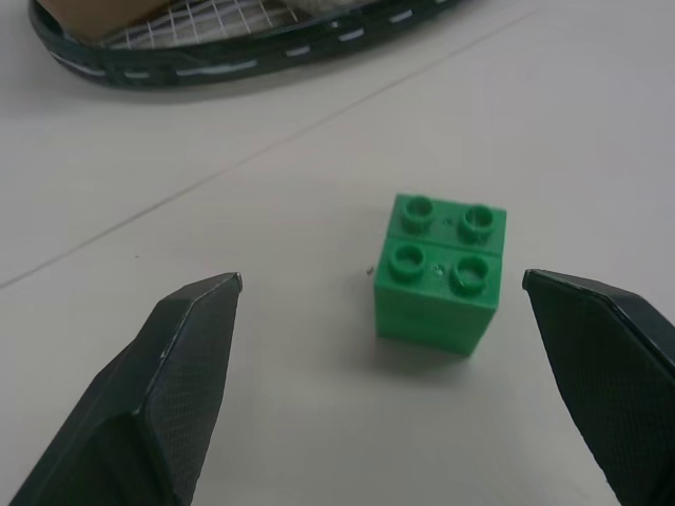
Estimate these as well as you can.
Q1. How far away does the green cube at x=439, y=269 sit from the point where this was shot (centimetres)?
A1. Close to 10.3 cm.

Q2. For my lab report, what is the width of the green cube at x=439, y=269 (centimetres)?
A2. Close to 2.9 cm.

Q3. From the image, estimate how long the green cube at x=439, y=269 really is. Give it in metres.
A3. Roughly 0.041 m.

